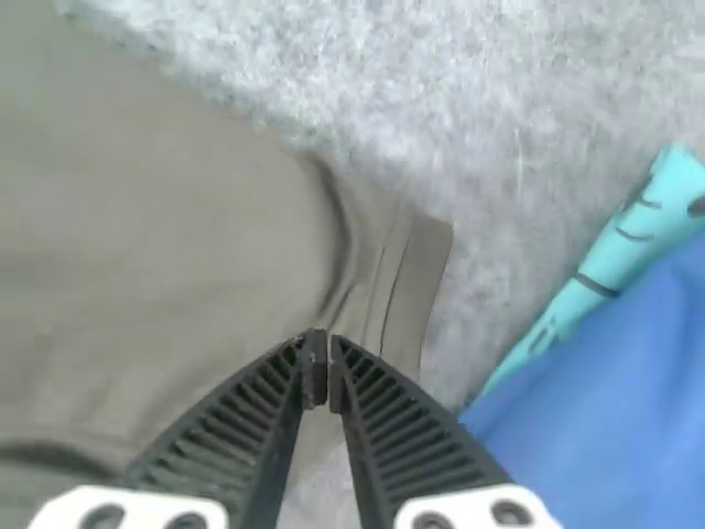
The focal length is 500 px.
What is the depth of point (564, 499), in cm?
18.4
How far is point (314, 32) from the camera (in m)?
0.178
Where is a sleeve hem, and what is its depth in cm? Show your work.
Position in the image: (408, 277)
Opposite edges: (392, 288), (435, 299)
Size in pixels = sqrt((435 - 392)^2 + (299 - 288)^2) = 44 px
Actual size: about 1.9 cm
Depth = focal length * actual size / size in pixels = 500 * 1.9 / 44 = 21.6 cm
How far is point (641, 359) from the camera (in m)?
0.179
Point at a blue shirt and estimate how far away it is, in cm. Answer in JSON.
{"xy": [617, 431], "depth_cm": 18.3}
